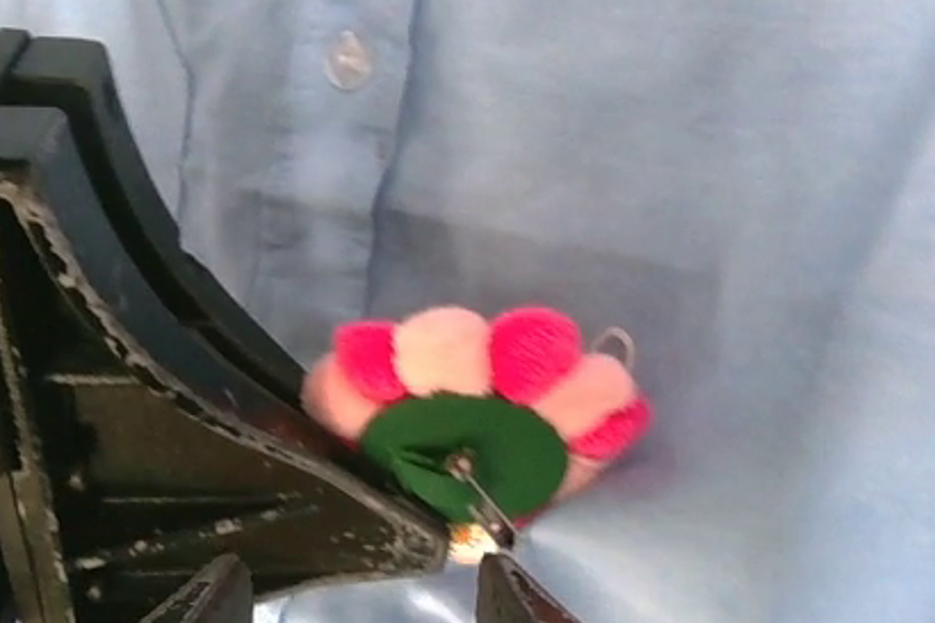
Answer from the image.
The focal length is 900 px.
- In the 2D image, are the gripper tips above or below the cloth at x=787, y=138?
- In the 2D image, the gripper tips are below the cloth at x=787, y=138.
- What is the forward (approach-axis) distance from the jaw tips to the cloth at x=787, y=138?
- 6 centimetres in the pointing direction.
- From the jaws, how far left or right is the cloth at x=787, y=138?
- It's 8 centimetres right.
